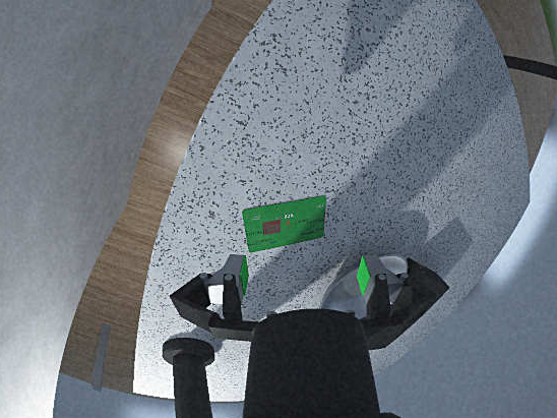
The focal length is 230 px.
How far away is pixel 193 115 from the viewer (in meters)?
0.969

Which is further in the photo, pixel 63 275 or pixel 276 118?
pixel 63 275

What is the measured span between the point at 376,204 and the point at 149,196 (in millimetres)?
1172

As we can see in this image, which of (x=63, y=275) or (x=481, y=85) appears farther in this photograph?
(x=63, y=275)

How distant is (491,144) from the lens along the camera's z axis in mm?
271

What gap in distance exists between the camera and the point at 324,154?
0.680ft

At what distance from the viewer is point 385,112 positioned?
0.199 m

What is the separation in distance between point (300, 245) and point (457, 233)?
0.354 m

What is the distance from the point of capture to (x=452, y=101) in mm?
210

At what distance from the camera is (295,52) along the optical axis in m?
0.154

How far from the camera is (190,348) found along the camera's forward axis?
0.943 feet

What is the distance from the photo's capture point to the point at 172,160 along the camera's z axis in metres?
1.046

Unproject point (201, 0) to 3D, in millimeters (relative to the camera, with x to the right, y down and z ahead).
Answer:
(-285, -733, 545)

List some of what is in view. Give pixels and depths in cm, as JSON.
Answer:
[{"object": "bowl", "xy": [350, 286], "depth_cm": 32.2}, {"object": "card", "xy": [285, 223], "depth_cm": 23.4}]

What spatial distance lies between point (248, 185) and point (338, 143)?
9.3 centimetres

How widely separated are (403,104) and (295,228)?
6.95 inches

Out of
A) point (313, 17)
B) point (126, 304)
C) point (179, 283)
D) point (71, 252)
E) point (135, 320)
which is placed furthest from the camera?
point (135, 320)

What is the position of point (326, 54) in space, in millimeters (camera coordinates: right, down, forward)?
(39, -129, 159)
